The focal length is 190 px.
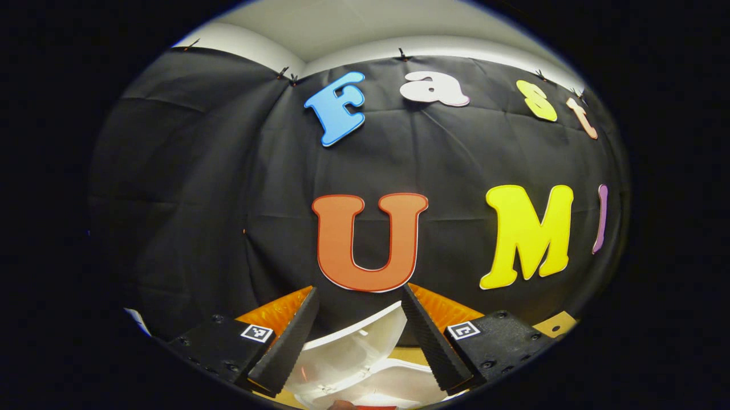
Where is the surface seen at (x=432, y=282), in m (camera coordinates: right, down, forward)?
(0.166, 0.201, 0.388)

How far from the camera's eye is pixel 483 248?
359 mm

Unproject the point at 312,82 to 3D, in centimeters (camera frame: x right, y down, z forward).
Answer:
(-21.4, -60.6, 56.7)

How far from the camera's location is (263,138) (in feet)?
1.781

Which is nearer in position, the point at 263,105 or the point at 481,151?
the point at 481,151

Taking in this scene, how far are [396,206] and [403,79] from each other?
0.516 meters

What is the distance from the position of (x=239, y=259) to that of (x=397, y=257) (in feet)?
1.625

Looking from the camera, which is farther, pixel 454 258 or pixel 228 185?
pixel 228 185

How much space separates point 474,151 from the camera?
1.297 feet

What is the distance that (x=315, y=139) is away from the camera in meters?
0.530

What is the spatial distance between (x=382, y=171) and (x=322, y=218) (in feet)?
0.704

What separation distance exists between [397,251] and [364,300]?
17.9 centimetres

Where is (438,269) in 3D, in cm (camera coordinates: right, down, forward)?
(18.0, 16.3, 38.7)

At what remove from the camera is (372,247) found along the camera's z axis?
440mm

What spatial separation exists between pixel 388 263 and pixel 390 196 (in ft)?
0.617

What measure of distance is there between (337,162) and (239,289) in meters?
0.572

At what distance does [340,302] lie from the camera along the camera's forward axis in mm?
444

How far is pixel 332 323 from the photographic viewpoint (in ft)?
1.477

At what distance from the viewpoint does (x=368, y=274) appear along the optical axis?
0.432 metres

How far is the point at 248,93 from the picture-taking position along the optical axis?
467 millimetres

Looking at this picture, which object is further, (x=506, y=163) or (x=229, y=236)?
(x=229, y=236)
